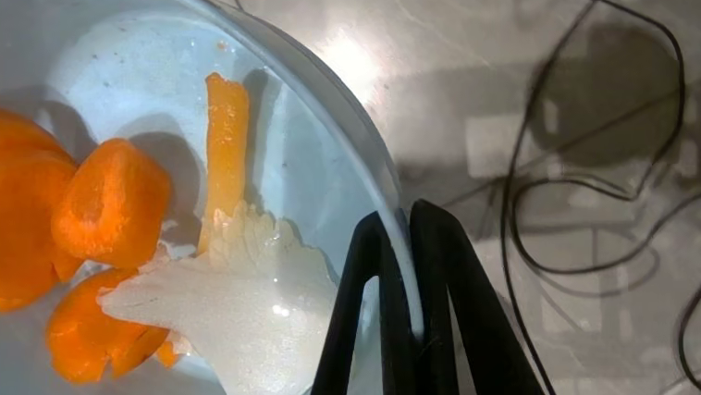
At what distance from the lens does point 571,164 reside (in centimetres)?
65.4

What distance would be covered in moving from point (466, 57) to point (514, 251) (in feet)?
0.731

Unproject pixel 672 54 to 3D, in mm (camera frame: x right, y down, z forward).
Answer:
(328, -145, 614)

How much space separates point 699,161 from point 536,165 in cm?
16.7

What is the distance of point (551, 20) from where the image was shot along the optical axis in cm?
63.0

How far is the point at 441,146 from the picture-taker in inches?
26.60

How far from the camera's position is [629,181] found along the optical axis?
64.6cm

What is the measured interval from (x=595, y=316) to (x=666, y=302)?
7.8 centimetres

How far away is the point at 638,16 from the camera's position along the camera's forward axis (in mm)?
614

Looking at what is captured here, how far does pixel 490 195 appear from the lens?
26.67 inches

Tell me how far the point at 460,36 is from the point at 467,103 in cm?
7.0

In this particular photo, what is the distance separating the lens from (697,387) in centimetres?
67.4

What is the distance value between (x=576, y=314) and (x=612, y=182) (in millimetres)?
159

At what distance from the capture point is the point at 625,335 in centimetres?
68.0

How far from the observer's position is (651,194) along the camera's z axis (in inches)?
25.36

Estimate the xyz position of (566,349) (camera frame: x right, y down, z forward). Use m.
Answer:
(0.258, 0.181, 0.696)

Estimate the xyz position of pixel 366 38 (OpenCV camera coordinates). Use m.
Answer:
(0.018, -0.173, 0.670)

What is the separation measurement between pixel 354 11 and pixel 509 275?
1.127 feet
